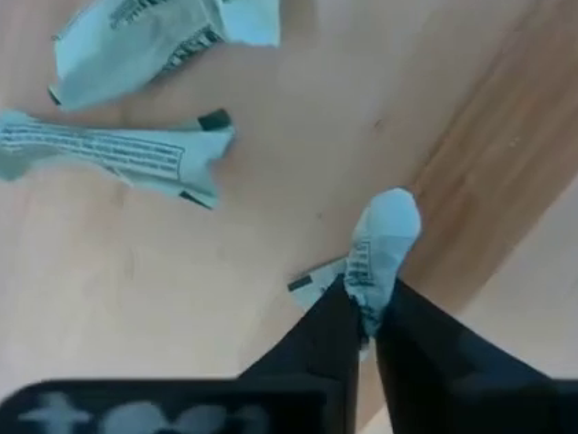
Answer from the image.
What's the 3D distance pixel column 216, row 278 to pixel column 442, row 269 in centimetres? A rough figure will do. 6 cm.
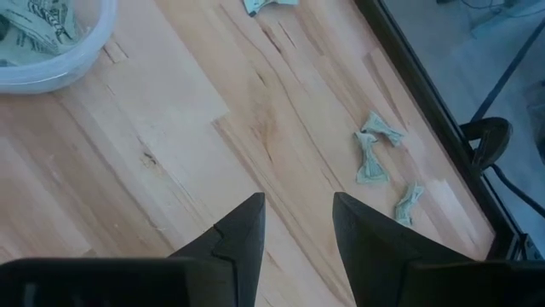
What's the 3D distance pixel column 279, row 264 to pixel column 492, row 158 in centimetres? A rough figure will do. 30 cm.
